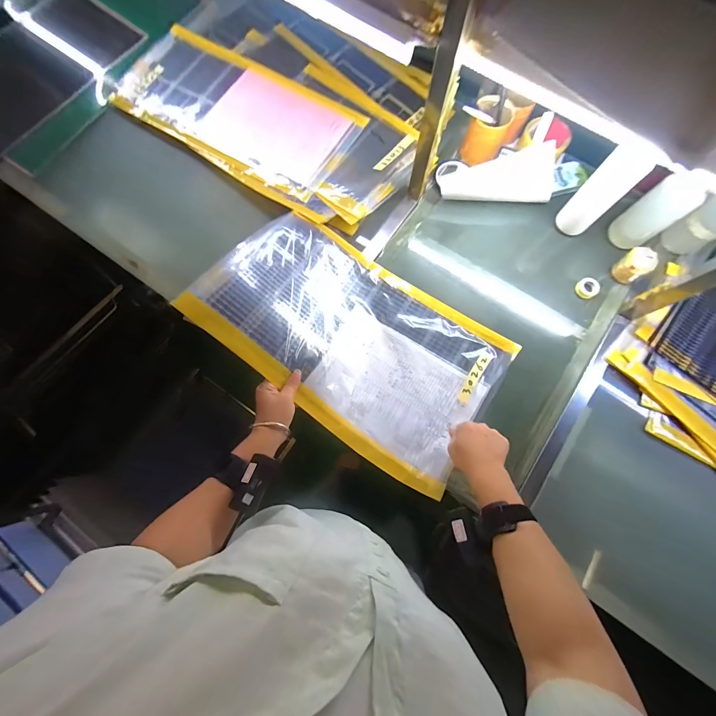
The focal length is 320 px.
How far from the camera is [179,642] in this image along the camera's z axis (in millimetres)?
183

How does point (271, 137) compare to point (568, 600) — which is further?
point (271, 137)

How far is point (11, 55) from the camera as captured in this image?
974mm

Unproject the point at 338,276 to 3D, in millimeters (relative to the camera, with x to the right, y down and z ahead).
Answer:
(-38, -162, 640)

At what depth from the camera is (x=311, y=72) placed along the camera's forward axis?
2.534ft

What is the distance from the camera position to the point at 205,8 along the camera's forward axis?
2.669 ft

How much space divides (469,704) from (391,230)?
701 mm

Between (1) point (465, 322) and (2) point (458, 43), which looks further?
(1) point (465, 322)

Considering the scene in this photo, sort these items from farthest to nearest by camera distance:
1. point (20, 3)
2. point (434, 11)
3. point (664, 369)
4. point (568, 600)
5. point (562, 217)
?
point (20, 3) → point (562, 217) → point (664, 369) → point (434, 11) → point (568, 600)

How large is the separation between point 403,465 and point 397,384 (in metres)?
0.149

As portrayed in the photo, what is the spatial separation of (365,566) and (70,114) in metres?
1.127

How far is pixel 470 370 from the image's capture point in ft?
2.000

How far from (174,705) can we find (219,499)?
252 millimetres

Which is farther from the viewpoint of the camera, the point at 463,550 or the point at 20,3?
the point at 20,3

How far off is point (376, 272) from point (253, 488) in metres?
0.464

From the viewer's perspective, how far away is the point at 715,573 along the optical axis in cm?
69.0

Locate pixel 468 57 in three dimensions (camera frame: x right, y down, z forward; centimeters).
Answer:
(15.6, -42.4, 45.5)

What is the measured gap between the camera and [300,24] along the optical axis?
2.631 feet

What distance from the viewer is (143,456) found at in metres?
1.093

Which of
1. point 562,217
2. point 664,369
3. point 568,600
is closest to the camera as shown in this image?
point 568,600

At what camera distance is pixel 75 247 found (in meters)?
1.249

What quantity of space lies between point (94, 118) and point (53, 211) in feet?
0.801

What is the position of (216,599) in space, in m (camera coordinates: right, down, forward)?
(-0.091, 0.156, 0.208)
